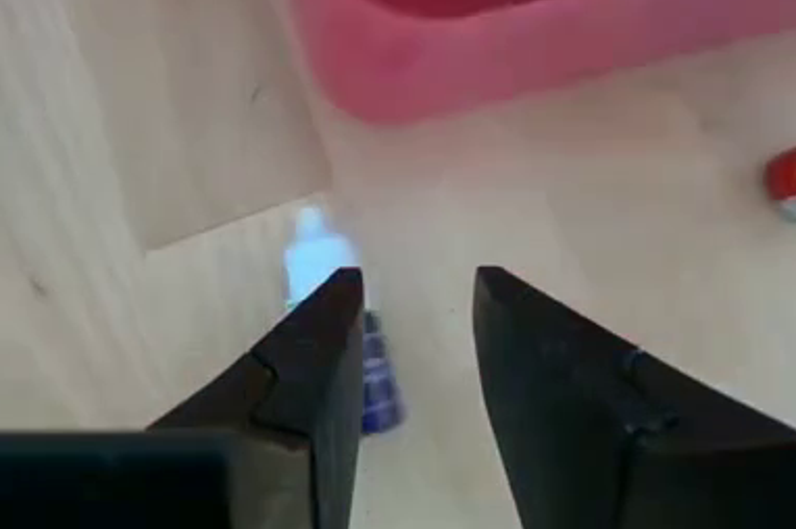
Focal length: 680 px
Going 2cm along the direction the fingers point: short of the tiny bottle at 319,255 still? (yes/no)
Yes

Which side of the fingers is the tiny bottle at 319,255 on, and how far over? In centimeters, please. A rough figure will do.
2cm left

